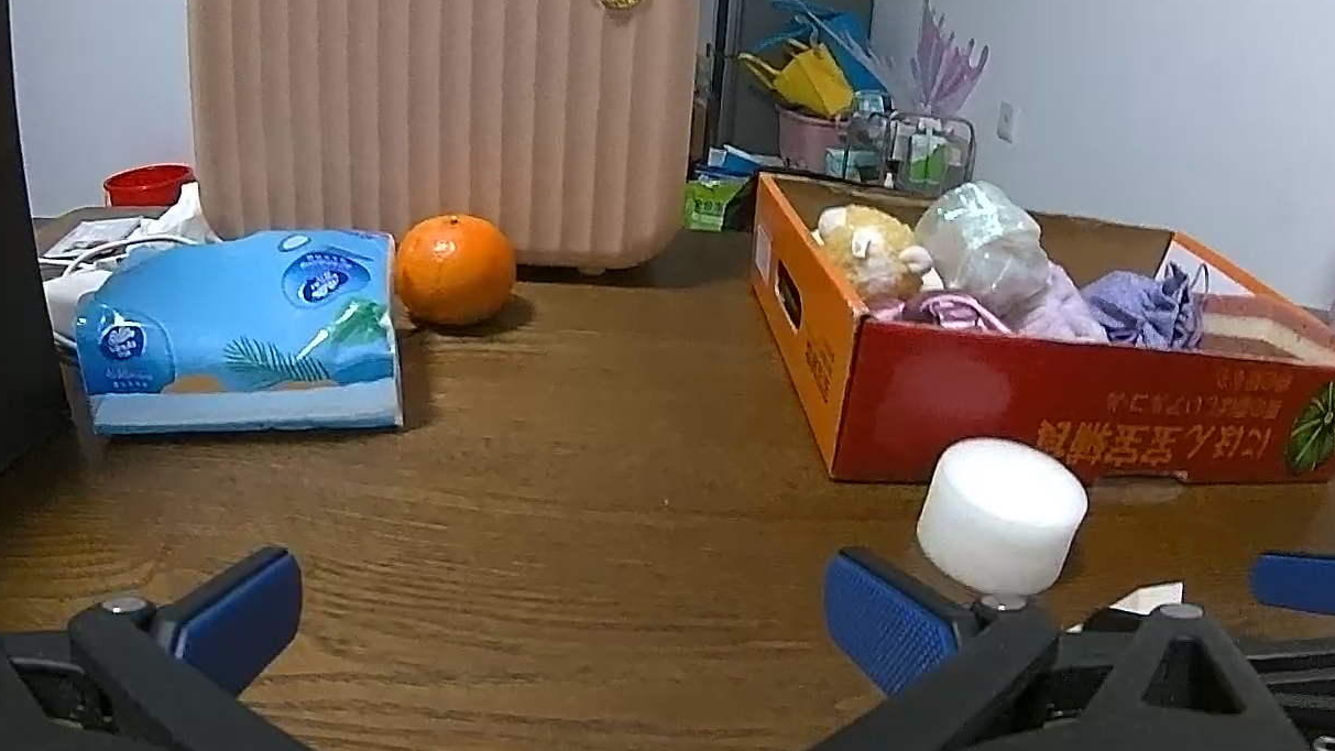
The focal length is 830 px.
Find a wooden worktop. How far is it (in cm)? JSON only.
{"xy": [571, 452], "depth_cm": 32.5}
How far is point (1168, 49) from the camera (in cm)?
105.1
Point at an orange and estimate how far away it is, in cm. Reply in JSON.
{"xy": [455, 268], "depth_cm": 40.2}
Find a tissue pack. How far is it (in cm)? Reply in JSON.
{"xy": [245, 332], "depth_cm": 30.1}
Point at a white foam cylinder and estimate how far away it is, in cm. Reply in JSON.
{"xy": [1000, 515], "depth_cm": 23.9}
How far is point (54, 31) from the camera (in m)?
2.39
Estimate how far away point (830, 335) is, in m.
0.31
